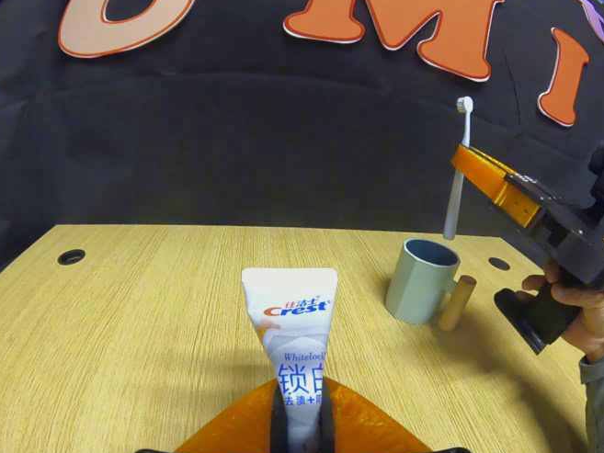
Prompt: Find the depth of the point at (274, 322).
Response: Its depth is about 4.6 inches.

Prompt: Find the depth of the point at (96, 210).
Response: Its depth is about 20.1 inches.

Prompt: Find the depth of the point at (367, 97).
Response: Its depth is about 17.6 inches.

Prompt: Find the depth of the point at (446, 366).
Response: Its depth is about 12.1 inches.

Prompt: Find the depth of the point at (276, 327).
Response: Its depth is about 4.5 inches.

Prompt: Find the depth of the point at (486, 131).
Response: Its depth is about 19.0 inches.

